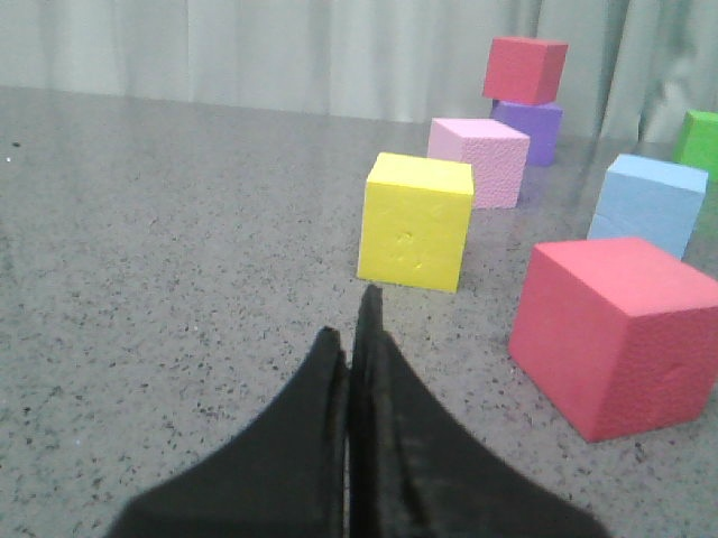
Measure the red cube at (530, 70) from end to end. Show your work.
Actual span: about 7.8 cm
Edge pixels: (488, 63), (560, 75)
Span in the image = sqrt((560 - 488)^2 + (75 - 63)^2) = 73 px
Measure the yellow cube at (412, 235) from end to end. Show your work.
Actual span: about 8.1 cm
Edge pixels: (405, 283), (424, 158)
Span in the image = sqrt((424 - 405)^2 + (283 - 158)^2) = 126 px
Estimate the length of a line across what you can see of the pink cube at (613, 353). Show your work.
Actual span: about 8.9 cm
Edge pixels: (613, 239), (613, 436)
Span in the image = 436 - 239 = 197 px
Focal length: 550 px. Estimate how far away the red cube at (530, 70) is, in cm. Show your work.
Distance from the camera = focal length * actual span / span in the image = 550 * 7.8 / 73 = 58.8 cm
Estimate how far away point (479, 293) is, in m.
0.329
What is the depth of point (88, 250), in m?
0.336
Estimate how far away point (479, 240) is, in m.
0.400
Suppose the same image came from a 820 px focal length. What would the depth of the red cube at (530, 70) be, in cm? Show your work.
Distance from the camera = focal length * actual span / span in the image = 820 * 7.8 / 73 = 87.6 cm
